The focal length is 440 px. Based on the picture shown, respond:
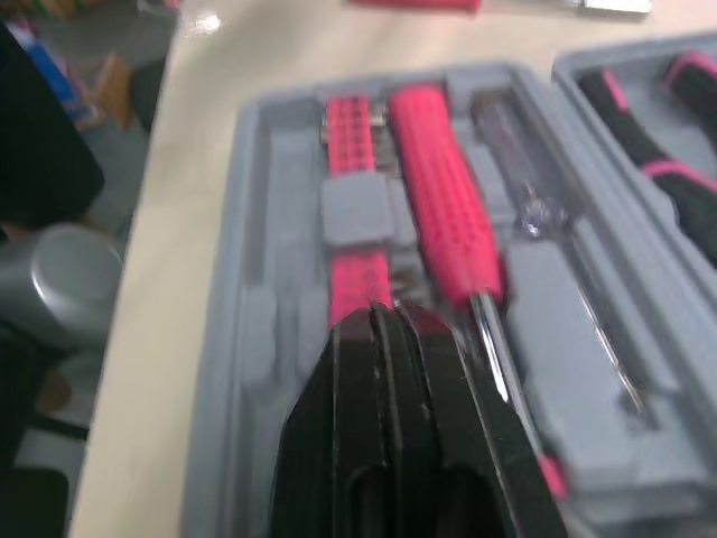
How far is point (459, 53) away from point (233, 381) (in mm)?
200

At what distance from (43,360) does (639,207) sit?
36.8 centimetres

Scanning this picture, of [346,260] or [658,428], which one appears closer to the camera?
[658,428]

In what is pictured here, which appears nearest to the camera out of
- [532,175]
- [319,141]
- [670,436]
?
[670,436]

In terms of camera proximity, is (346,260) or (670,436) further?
(346,260)

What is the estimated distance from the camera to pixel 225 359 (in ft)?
0.37

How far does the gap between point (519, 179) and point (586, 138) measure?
26 mm

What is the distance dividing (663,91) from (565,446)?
0.518ft

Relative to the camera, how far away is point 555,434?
0.10 m

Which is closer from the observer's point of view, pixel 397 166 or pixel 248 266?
pixel 248 266

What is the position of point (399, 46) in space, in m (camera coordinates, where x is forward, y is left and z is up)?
(0.238, -0.022, 0.121)

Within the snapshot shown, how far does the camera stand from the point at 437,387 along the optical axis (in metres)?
0.06

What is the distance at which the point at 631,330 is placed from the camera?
4.20 inches

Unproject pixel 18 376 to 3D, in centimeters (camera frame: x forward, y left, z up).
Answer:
(30.9, 23.9, -7.4)

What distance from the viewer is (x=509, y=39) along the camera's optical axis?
0.757 feet

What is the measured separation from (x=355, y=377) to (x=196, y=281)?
10.1 cm

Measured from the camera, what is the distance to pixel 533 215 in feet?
0.46

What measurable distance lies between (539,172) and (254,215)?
0.10 m

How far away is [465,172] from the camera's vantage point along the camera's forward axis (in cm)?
14.7

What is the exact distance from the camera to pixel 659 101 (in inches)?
6.78

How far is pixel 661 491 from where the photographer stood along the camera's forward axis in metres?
0.09

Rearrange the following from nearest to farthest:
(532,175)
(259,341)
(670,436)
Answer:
(670,436), (259,341), (532,175)

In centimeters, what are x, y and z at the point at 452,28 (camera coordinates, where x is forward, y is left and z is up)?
(24.4, -5.2, 13.5)
